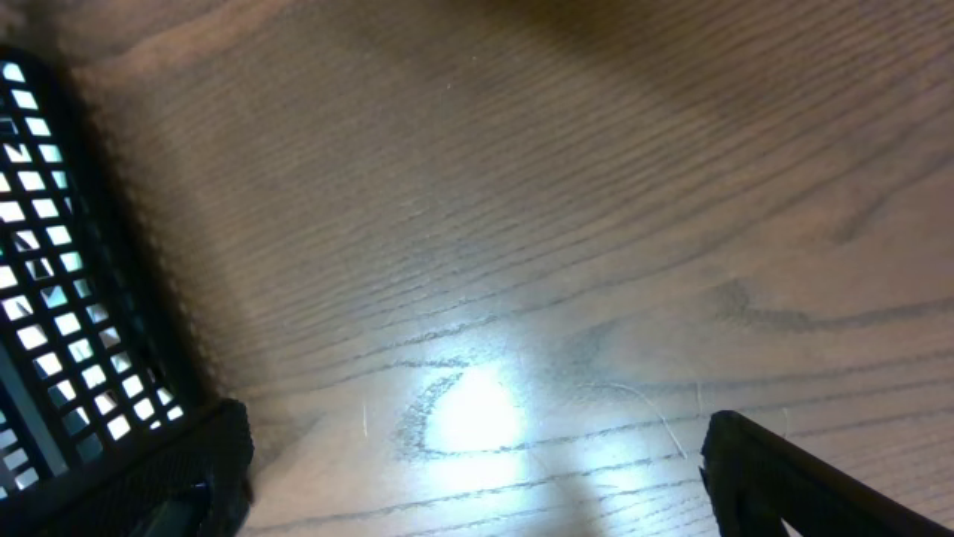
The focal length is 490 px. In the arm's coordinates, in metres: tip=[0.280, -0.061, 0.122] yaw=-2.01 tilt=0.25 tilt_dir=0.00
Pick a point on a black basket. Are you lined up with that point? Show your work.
Black basket: at (108, 403)
Where the gripper would land: (505, 283)
Error right in the picture ≈ -0.169 m
Error up in the picture ≈ -0.047 m
Picture right, in the arm's axes = (cos(yaw), sin(yaw)) = (cos(-2.01), sin(-2.01)) = (-0.425, -0.905)
Picture up, in the arm's axes = (-sin(yaw), cos(yaw)) = (0.905, -0.425)
Move = error right × picture right + error up × picture up = -0.169 × (-0.425, -0.905) + (-0.047) × (0.905, -0.425) = (0.029, 0.173) m
Target = tip + move = (0.280, -0.061) + (0.029, 0.173) = (0.309, 0.112) m
Length of the move = √(0.029² + 0.173²) = 0.175 m
Lined up (within 0.02 m)? 0.175 ≥ 0.02, so no
